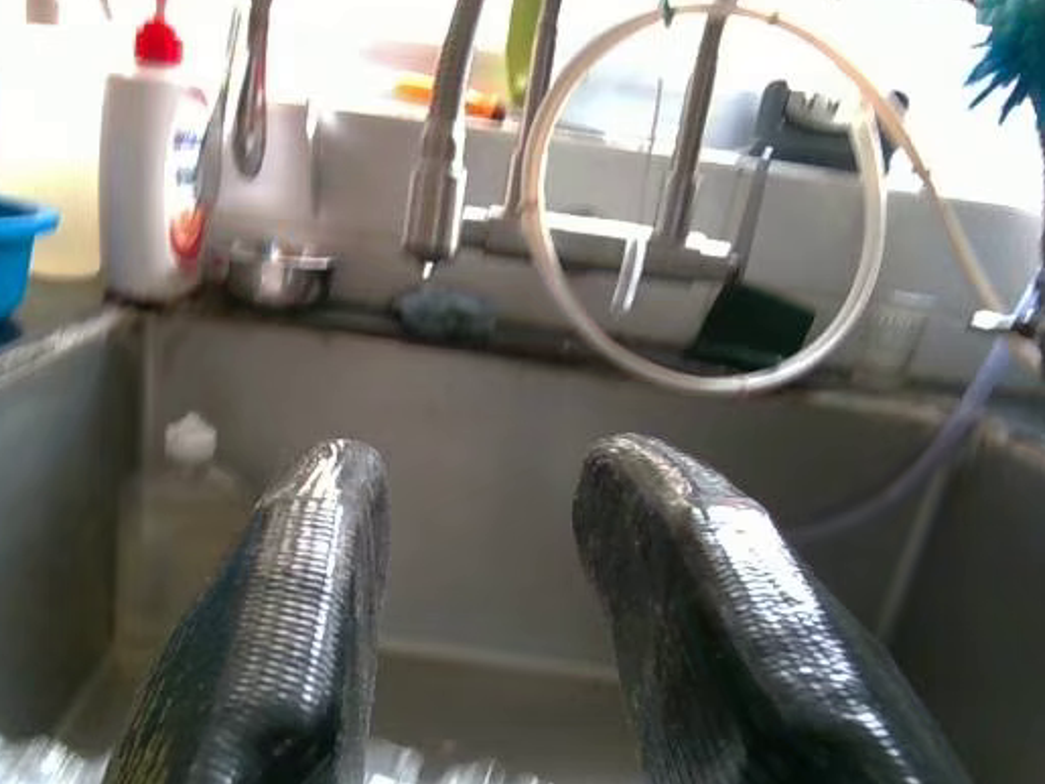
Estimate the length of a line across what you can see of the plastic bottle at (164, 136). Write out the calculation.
Actual span ≈ 5.9 cm
Edge pixels: (102, 135), (202, 137)
Apparent span = √((202 - 102)² + (137 - 135)²) = 100 px
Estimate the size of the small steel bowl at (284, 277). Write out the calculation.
Actual span ≈ 6.4 cm
Edge pixels: (229, 268), (329, 285)
Apparent span = √((329 - 229)² + (285 - 268)²) = 101 px
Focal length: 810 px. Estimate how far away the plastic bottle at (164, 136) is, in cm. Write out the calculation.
Distance = focal length × actual span / apparent span = 810 × 5.9 / 100 = 47.8 cm
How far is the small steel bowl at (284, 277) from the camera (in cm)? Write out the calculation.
Distance = focal length × actual span / apparent span = 810 × 6.4 / 101 = 51.3 cm
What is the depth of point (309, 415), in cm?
53.0
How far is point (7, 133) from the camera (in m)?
0.505
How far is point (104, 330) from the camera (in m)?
0.455
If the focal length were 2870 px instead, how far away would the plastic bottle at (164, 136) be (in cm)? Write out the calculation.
Distance = focal length × actual span / apparent span = 2870 × 5.9 / 100 = 169.3 cm
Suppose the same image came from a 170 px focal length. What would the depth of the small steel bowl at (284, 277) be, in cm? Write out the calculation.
Distance = focal length × actual span / apparent span = 170 × 6.4 / 101 = 10.8 cm
